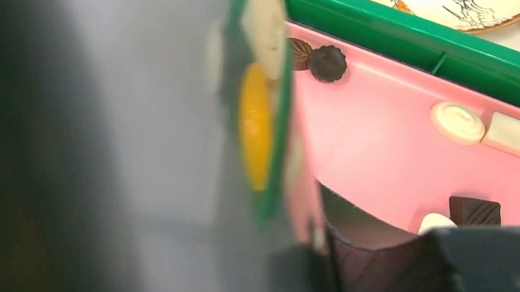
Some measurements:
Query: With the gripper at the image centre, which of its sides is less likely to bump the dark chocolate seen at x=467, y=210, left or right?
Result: Left
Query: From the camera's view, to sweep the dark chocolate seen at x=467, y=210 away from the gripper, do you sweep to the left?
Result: No
